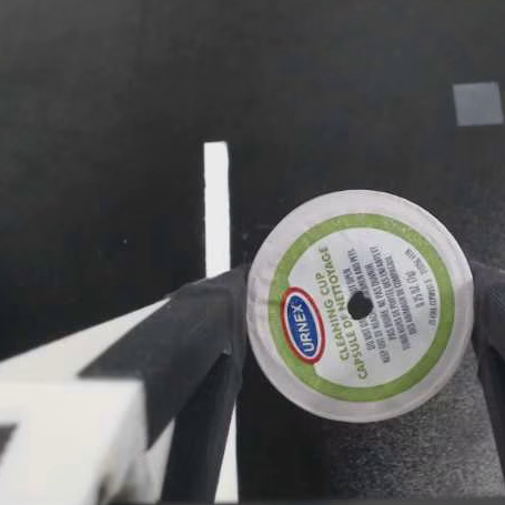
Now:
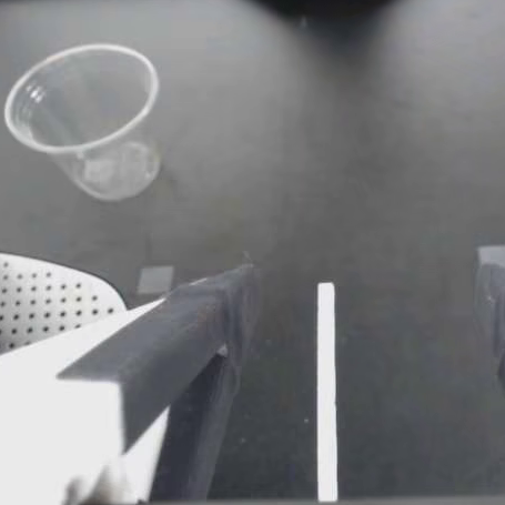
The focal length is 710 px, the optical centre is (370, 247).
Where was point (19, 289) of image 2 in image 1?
out of view
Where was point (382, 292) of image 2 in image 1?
[304, 158]
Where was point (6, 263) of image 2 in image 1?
out of view
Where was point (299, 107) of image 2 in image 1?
out of view
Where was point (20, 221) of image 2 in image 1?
out of view
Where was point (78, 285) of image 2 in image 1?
out of view
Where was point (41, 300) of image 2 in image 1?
out of view
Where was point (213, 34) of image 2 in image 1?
out of view
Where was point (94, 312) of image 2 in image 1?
out of view
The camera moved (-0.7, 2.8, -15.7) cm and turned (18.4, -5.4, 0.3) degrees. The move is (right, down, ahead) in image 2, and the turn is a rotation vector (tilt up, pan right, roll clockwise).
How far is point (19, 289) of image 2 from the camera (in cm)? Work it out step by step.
Match in image 1: out of view, so can't triangulate
Depth ≈ 41.9 cm
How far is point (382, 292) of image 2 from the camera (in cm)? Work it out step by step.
Match in image 1: (304, 158)
Lens distortion: small
Without the rotation = (304, 158) rotated by (-18.4, 5.4, -0.3) degrees = (371, 389)
Shift in y = 389 − 292 = 97 px
Pixels from centre = 389 − 247 = 142 px
Depth = (focal length × move down − pixels from centre × move ahead) ÷ shift = (710 × 2.8 − 142 × (-15.7)) ÷ 97 = (1988 − (-2229.4)) ÷ 97 = 4217.4 ÷ 97 = 43.5 cm
